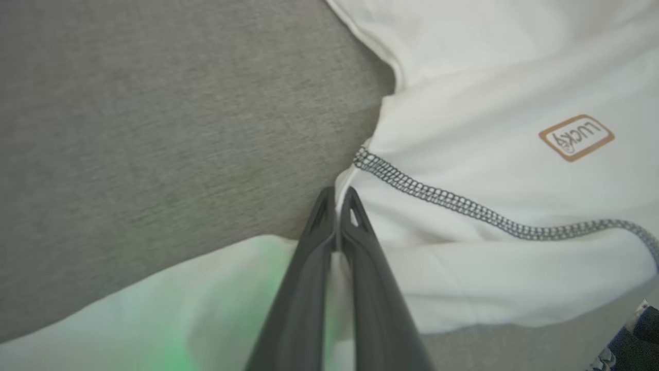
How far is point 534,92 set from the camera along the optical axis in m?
0.134

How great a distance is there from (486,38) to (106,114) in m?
0.186

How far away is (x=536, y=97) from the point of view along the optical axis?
0.443 ft

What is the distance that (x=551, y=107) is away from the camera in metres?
0.139

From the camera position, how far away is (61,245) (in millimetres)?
80

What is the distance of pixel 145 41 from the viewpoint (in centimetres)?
9.4

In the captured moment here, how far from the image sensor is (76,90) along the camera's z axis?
86mm

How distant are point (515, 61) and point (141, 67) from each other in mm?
187

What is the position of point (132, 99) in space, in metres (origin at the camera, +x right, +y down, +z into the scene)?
(-0.073, -0.028, 0.090)

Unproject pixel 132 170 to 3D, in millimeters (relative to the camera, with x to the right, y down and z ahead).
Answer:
(-71, -2, 88)

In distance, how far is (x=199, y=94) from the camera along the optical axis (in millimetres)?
97

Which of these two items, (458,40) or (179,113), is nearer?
(179,113)

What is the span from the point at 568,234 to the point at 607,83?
0.318ft

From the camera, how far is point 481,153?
12.6 centimetres

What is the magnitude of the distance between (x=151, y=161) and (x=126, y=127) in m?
0.015

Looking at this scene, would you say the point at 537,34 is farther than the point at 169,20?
Yes

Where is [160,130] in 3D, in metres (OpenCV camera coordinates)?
(-0.063, -0.017, 0.092)

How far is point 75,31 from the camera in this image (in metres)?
0.089

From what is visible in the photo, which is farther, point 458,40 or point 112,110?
point 458,40

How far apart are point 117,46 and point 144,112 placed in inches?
1.10

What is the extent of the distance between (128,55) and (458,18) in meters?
0.161
